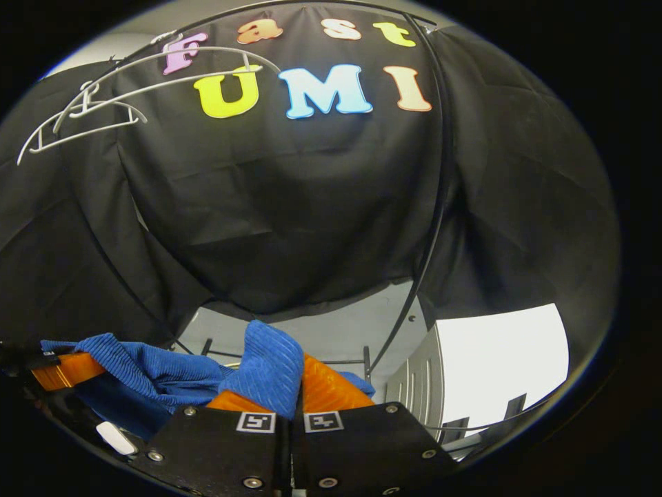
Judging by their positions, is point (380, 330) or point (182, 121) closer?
point (182, 121)

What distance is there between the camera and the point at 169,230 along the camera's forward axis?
0.974 m

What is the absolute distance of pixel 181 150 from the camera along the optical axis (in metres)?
0.785

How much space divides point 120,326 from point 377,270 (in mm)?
1603

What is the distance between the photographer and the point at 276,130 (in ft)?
2.659

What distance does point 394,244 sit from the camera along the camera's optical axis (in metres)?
1.213

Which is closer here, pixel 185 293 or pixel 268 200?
pixel 268 200

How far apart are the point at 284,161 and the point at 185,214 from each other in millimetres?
594

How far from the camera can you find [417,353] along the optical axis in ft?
1.749

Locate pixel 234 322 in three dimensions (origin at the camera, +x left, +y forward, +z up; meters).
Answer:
(0.638, 1.312, -0.575)

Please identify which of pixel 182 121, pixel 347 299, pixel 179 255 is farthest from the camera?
pixel 347 299

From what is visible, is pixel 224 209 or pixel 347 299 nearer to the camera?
pixel 224 209

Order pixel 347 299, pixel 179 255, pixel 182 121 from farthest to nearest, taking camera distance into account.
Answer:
pixel 347 299
pixel 179 255
pixel 182 121

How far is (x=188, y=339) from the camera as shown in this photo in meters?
1.192

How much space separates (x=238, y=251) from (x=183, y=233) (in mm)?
341

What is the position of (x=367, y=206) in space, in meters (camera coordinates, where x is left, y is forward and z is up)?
(-0.179, 1.042, 0.226)

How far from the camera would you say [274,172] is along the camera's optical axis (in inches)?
35.69

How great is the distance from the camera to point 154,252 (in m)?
1.007

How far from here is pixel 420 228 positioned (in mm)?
1135

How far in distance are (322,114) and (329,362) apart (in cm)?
134.5

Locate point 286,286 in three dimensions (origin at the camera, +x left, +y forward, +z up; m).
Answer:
(0.261, 1.281, -0.256)

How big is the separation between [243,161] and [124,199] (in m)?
0.778

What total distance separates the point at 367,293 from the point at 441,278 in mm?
487
